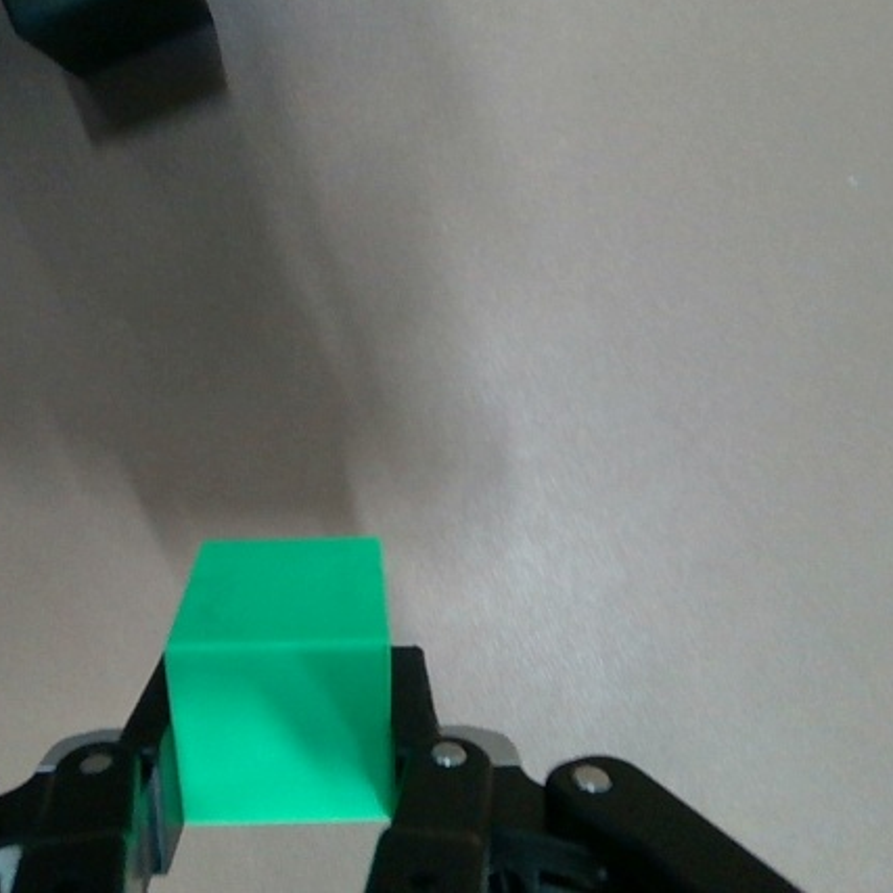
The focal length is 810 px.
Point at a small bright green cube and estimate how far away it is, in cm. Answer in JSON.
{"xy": [279, 657], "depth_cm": 12.0}
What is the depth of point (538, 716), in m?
0.209
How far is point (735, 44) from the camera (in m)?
0.185
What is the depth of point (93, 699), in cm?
21.3
